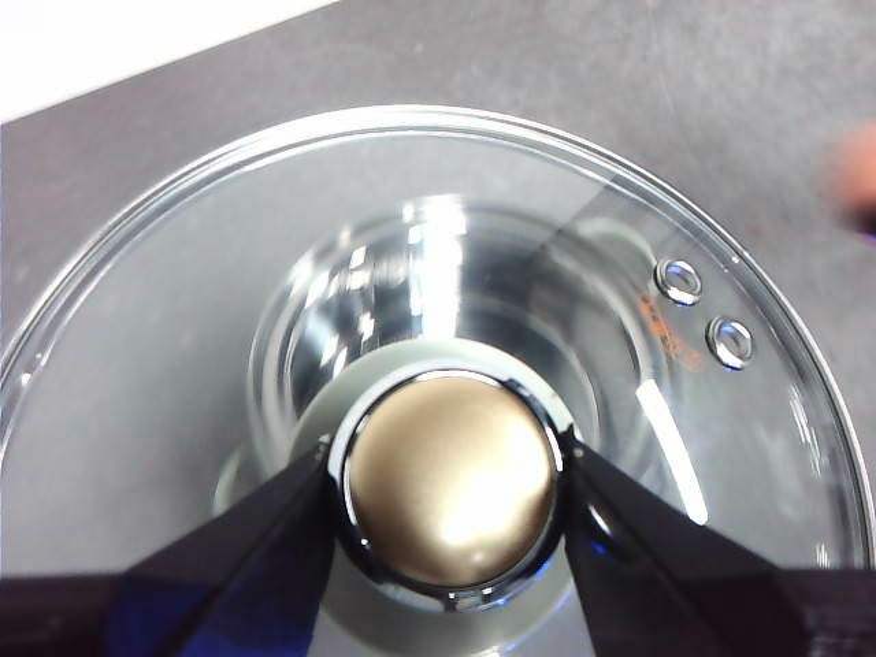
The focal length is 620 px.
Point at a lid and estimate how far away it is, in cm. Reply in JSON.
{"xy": [570, 290], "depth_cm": 21.0}
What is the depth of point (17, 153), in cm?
60.3
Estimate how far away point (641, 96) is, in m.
0.686
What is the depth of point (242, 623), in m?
0.081
